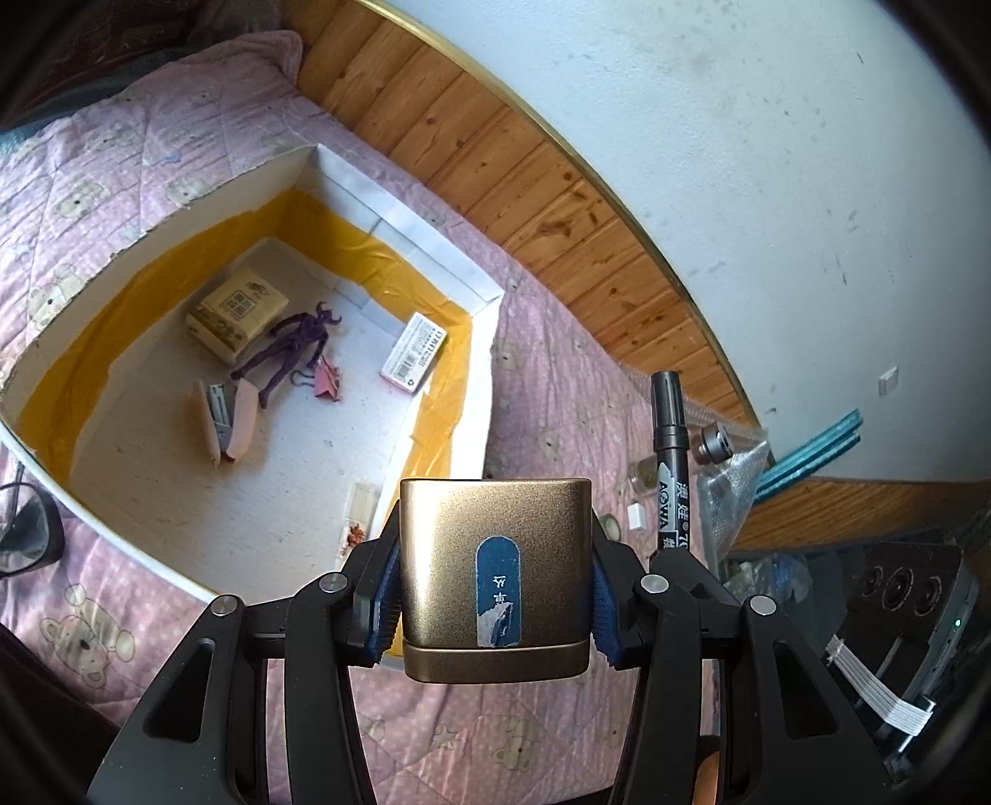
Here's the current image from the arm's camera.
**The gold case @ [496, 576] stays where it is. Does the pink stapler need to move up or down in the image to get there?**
down

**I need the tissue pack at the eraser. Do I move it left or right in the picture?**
right

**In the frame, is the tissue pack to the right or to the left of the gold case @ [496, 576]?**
left

